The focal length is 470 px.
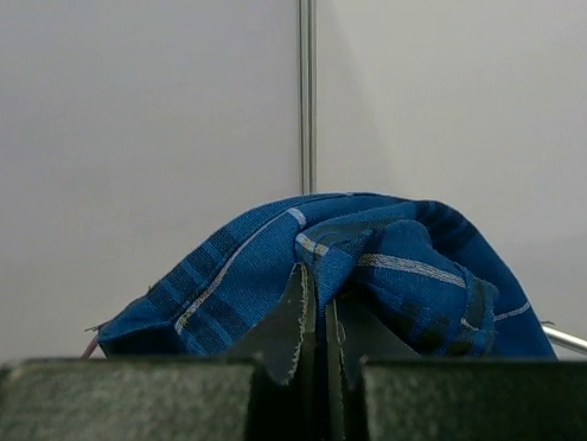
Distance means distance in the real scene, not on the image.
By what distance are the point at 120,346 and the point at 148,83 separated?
0.776 metres

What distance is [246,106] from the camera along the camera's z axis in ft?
3.221

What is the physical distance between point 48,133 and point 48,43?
14.3 cm

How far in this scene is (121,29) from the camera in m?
0.793

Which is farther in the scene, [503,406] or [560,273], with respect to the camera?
[560,273]

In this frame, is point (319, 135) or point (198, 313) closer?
point (198, 313)

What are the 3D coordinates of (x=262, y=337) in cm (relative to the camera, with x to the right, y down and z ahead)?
(-0.5, 2.1, 8.5)

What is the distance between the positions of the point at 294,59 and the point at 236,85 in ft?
0.502

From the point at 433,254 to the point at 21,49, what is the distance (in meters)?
0.791

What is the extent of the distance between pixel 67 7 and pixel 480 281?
0.805 meters

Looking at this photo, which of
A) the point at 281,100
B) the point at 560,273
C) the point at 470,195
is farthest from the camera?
the point at 281,100

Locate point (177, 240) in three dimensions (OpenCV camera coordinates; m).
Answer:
(-0.243, 0.041, 1.001)

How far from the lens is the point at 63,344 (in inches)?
36.97

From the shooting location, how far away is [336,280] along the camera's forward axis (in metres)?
0.116

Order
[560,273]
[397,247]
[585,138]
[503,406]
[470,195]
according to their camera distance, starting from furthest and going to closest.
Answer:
1. [470,195]
2. [560,273]
3. [585,138]
4. [397,247]
5. [503,406]

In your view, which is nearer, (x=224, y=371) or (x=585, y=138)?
(x=224, y=371)

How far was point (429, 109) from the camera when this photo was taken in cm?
80.3

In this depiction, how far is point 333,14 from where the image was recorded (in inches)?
36.97

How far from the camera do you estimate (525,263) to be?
2.387 ft

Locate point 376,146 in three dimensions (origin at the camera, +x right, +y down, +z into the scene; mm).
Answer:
(171, -152, 939)

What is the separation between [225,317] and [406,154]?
0.779m

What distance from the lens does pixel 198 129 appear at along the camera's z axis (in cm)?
93.9

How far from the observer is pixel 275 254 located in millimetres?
151
